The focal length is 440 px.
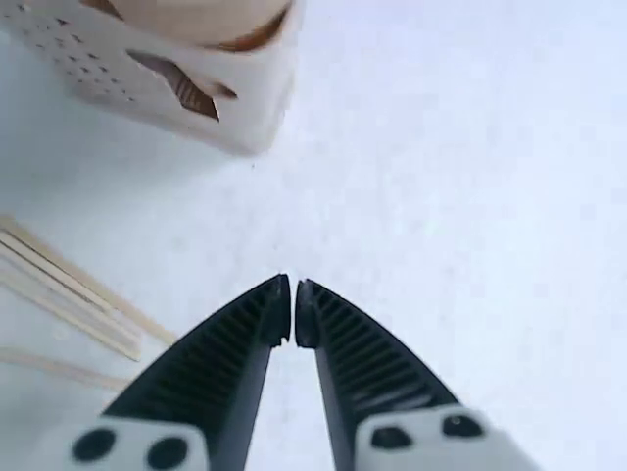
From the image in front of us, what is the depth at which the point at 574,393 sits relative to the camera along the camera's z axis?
0.319 metres

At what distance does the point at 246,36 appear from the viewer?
0.519 feet

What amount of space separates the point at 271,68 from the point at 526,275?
23.6 centimetres

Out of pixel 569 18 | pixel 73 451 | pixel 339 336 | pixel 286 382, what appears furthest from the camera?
pixel 569 18

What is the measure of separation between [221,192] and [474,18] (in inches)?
8.85

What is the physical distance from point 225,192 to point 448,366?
19.5cm

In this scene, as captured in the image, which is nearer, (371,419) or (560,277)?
(371,419)

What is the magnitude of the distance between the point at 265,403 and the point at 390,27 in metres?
0.276

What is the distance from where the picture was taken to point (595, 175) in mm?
329

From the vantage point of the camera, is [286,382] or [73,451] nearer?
[73,451]

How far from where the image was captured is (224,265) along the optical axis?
29.7cm

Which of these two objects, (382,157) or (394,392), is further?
(382,157)

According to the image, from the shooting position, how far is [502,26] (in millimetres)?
329

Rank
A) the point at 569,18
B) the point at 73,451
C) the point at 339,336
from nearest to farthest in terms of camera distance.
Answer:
the point at 73,451
the point at 339,336
the point at 569,18

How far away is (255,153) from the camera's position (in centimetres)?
30.3

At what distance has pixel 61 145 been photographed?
290mm

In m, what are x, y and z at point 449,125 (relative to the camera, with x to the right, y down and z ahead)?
(0.092, -0.080, 0.319)

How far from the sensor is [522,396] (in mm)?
315

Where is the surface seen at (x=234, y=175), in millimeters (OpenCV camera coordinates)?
(-59, -41, 300)

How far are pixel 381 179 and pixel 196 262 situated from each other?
0.139 metres

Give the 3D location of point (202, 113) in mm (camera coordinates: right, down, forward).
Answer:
(-68, -70, 252)

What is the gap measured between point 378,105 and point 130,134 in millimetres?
170

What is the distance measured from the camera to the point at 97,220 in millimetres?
289
